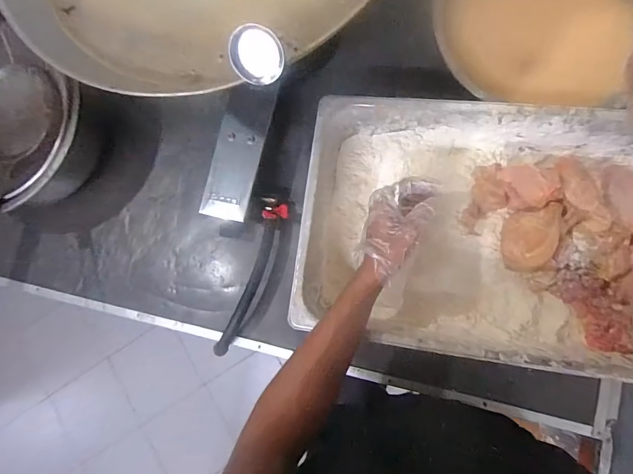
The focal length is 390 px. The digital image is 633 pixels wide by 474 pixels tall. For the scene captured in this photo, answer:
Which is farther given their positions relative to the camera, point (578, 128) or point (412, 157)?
point (412, 157)

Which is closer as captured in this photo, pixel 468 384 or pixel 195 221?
pixel 468 384

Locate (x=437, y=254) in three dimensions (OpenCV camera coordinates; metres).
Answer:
(0.180, 0.026, 0.570)

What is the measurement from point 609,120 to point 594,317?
0.876 feet

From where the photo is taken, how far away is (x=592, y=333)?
514 millimetres

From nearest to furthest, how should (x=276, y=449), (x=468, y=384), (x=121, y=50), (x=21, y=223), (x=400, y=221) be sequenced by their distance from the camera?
(x=276, y=449) → (x=400, y=221) → (x=121, y=50) → (x=468, y=384) → (x=21, y=223)

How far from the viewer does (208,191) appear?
2.237 feet

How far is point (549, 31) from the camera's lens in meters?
0.539

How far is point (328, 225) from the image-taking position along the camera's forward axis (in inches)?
24.37

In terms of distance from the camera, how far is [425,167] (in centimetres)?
59.8

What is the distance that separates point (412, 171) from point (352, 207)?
11.1cm

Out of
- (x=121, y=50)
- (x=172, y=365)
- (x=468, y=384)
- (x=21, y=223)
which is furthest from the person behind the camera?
(x=172, y=365)

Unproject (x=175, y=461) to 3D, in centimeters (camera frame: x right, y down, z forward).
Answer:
(-58.6, 94.4, 170.7)

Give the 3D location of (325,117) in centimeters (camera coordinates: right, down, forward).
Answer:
(1.4, -17.0, 55.9)

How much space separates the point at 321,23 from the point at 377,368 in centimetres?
50.1

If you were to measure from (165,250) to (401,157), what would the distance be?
45.5cm

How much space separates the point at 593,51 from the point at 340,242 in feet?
1.507

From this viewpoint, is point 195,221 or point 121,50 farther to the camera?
point 195,221

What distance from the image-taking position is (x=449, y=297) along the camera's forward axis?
561 mm

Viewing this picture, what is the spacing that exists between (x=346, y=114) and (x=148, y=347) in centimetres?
133.8

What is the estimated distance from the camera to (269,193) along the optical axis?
0.704 meters

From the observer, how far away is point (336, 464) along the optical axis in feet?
1.682

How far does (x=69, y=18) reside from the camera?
0.521 m
